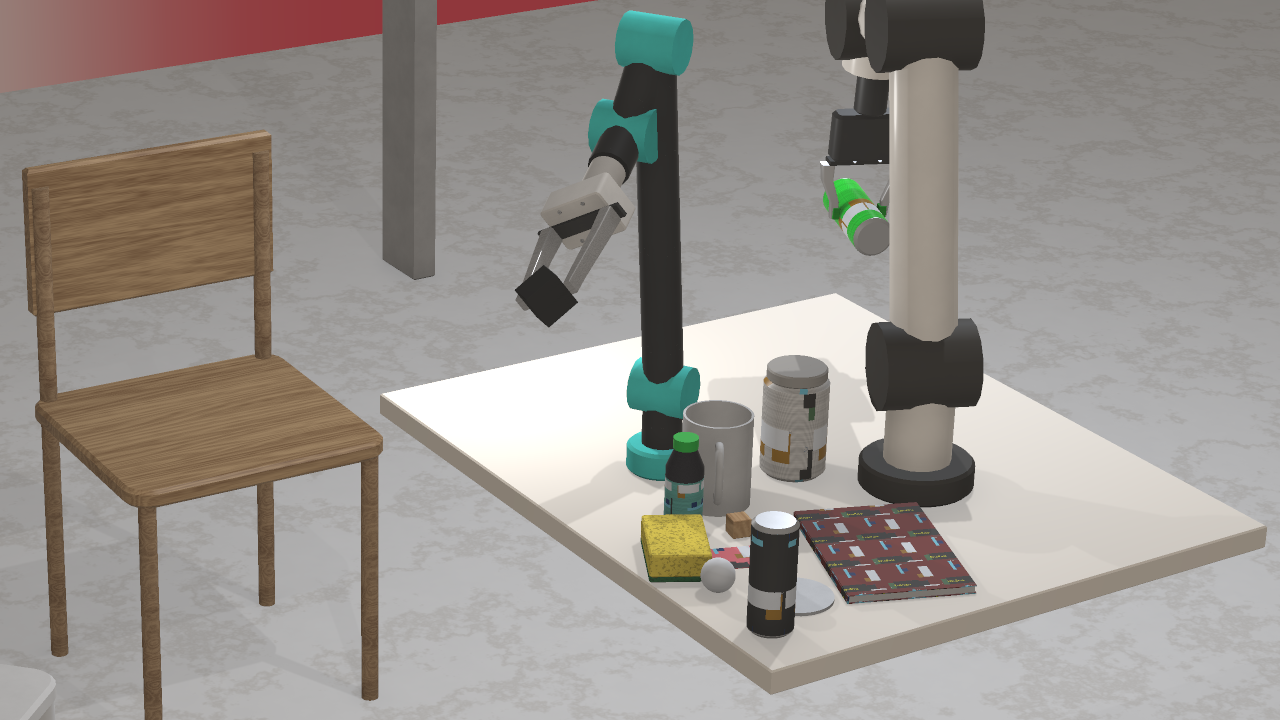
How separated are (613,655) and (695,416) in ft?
5.244

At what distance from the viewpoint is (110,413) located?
16.730ft

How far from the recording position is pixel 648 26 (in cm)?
363.4

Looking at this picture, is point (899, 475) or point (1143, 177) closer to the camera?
point (899, 475)

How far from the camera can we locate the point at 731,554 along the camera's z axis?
3718 millimetres

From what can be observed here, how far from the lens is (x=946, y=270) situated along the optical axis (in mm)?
3803

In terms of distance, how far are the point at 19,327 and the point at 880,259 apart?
1.896 meters

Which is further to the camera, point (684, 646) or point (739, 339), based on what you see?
point (684, 646)

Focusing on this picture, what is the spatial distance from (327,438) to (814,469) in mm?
1332

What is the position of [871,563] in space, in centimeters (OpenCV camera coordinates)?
(26.6, 23.4, 368.6)

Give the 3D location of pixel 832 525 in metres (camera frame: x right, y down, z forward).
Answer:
(0.227, 0.195, 3.776)

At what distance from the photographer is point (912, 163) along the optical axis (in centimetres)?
377.7

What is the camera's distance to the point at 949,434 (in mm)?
3866

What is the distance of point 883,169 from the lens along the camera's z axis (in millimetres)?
7698

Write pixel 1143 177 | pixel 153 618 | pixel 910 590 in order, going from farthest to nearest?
pixel 1143 177, pixel 153 618, pixel 910 590

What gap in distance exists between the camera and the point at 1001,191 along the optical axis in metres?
7.579

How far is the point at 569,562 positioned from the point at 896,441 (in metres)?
1.899
